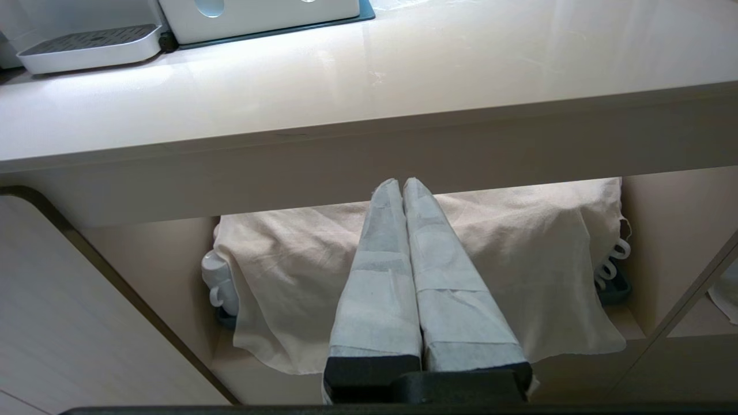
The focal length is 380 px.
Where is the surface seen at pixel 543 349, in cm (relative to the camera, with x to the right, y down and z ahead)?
(31.4, 24.7, 67.5)

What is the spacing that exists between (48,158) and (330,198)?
0.921 ft

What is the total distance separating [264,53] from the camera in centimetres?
50.6

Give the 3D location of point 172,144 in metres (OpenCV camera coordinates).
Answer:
(-0.189, -0.064, 0.359)

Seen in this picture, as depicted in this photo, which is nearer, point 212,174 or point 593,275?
point 212,174

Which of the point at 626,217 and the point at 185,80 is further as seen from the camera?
the point at 626,217

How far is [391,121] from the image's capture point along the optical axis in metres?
0.345

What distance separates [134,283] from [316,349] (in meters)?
0.337

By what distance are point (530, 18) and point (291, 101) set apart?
345 millimetres

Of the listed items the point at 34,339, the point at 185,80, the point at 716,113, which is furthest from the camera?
the point at 34,339

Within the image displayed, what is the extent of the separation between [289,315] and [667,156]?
0.620 m

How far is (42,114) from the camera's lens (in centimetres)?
44.3

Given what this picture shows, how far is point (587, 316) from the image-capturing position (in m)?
0.652

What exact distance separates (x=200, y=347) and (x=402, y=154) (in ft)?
1.882

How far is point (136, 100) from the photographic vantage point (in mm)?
443

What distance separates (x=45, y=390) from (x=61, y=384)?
0.052 meters

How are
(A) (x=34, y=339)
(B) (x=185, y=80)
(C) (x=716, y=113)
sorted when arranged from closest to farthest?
(C) (x=716, y=113) → (B) (x=185, y=80) → (A) (x=34, y=339)

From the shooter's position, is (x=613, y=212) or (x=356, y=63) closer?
(x=356, y=63)

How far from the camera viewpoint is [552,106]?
33.9cm

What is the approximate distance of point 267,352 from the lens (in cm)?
72.5

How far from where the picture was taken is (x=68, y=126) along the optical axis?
0.412 metres

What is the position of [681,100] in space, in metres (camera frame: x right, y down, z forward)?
(0.282, -0.101, 0.339)

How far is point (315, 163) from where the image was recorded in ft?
1.240
